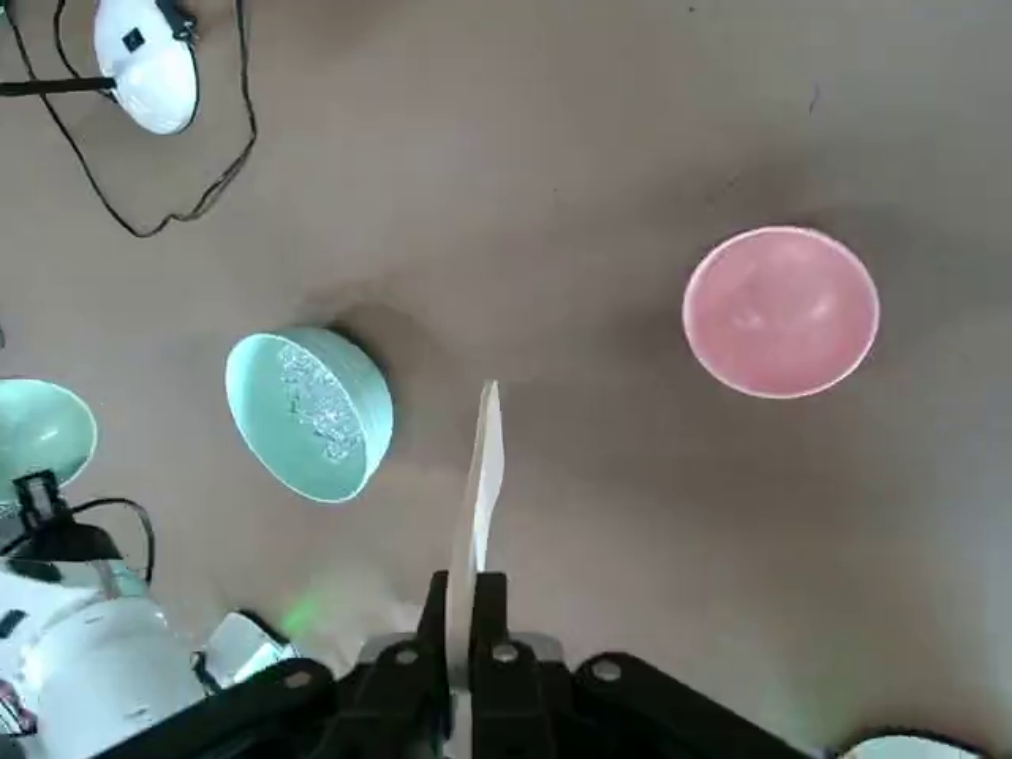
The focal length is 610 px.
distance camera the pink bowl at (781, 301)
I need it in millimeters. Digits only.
444
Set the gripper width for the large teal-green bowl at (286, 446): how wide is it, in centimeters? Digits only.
19.1
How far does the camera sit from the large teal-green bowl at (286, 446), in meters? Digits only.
0.702
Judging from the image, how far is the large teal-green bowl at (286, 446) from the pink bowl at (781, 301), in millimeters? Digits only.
538
